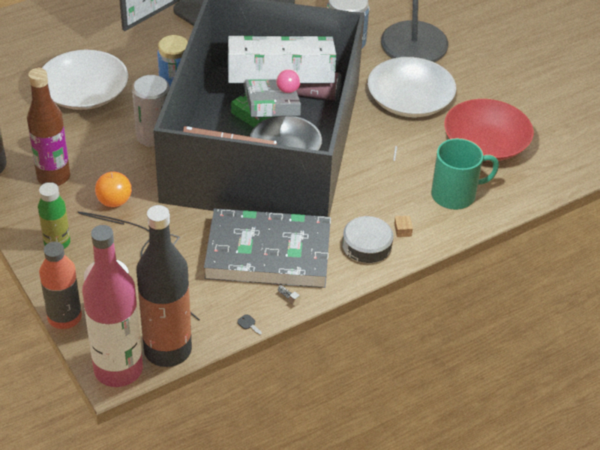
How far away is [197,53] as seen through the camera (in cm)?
225.5

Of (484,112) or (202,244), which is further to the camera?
(484,112)

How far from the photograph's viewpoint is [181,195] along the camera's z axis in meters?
2.12

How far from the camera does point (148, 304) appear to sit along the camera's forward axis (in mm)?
1794

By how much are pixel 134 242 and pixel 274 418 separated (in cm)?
101.0

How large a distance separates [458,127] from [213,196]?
50.0 centimetres

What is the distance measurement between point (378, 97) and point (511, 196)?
1.100 feet

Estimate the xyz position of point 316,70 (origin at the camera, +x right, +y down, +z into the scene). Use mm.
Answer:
(31, -287, 2258)

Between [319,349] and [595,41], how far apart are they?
1.07 meters

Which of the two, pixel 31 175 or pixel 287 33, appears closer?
pixel 31 175

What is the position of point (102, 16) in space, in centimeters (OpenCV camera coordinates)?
(-40.7, -43.1, 251.6)

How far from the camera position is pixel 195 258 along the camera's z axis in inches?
80.81

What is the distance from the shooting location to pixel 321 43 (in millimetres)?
2273

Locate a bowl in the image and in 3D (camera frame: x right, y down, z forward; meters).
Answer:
(85, 79), at (-0.415, -0.283, 2.366)

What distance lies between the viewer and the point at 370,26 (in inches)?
99.25

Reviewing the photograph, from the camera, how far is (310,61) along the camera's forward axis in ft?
7.37

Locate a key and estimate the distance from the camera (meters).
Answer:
(248, 323), 1.953 meters

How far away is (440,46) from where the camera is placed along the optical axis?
245.3cm

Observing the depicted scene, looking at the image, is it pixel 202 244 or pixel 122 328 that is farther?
pixel 202 244
